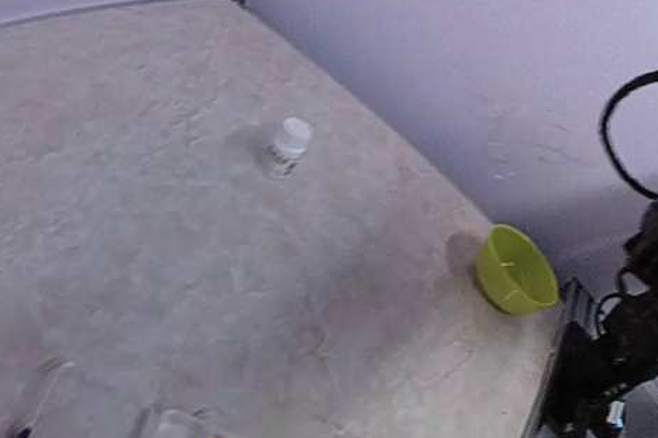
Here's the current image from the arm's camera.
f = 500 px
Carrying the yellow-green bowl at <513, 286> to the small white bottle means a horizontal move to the left in the frame.
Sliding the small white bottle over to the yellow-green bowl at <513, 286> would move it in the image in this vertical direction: down.
